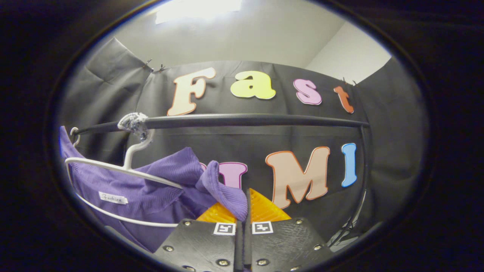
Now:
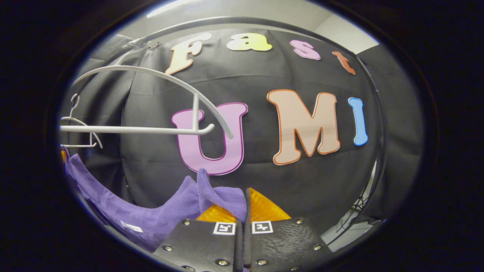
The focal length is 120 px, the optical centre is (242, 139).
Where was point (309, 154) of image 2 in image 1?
[298, 201]
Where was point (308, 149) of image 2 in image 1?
[297, 198]
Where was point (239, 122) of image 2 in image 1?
[238, 180]
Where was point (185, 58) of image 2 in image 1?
[188, 100]
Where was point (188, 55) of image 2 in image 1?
[191, 96]
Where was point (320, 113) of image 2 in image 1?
[312, 169]
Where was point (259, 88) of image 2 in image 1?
[260, 147]
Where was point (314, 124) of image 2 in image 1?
[305, 179]
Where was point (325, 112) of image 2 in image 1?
[317, 166]
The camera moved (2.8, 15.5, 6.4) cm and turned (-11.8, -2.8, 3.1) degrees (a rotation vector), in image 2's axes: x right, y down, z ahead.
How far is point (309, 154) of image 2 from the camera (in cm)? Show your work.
In image 1: (298, 201)
Lens distortion: too large to triangulate
Depth ≈ 42.5 cm
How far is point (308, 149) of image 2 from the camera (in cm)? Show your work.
In image 1: (297, 198)
Lens distortion: too large to triangulate
Depth ≈ 42.3 cm
